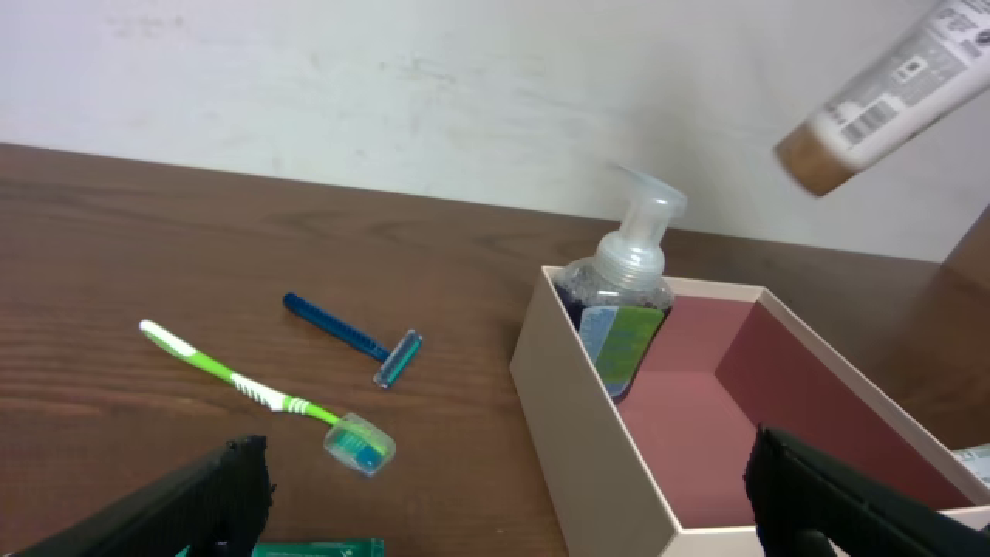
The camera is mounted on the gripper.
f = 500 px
How much farther forward along the approach axis is the box located at (607,454) than the fingertips?
11.5 centimeters along the approach axis.
How much further along its pointing direction must the tool tip go to reach the level of the blue handle located at (297,304)?
It's 26.2 centimeters.
In the direction the gripper is pointing, how far off is the tube located at (930,75)?
Around 22.4 centimeters forward.
How far would my fingertips travel in a straight line to get to the green toothbrush located at (359,443)?
Distance is 21.6 centimeters.
In the gripper's own frame, what's the up/down move from the current aim to the tube located at (930,75)?
Approximately 5.3 centimeters up.
